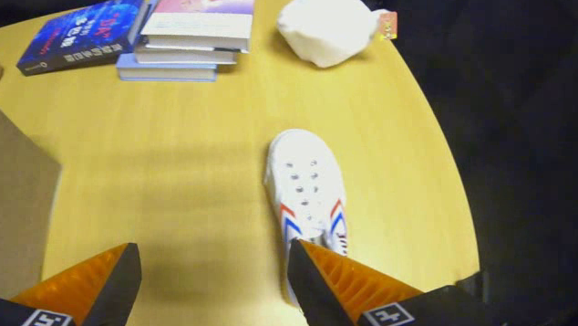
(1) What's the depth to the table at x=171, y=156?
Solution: The camera is 37.1 centimeters from the table at x=171, y=156.
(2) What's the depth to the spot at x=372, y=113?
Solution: The camera is 45.0 centimeters from the spot at x=372, y=113.
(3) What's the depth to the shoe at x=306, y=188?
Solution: The camera is 31.6 centimeters from the shoe at x=306, y=188.
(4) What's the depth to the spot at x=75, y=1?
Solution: The camera is 53.7 centimeters from the spot at x=75, y=1.
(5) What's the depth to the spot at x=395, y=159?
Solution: The camera is 40.9 centimeters from the spot at x=395, y=159.
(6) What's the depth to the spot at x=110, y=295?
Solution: The camera is 9.1 centimeters from the spot at x=110, y=295.
